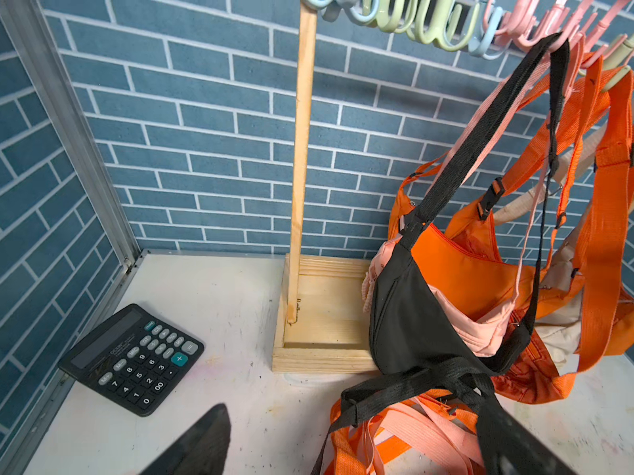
> Hey, how wide's the calculator at (132, 360) (centimetres)? Just the number.
15.0
> From this vantage point, how far off is the calculator at (132, 360) (centimetres)? Just the number.
40.6
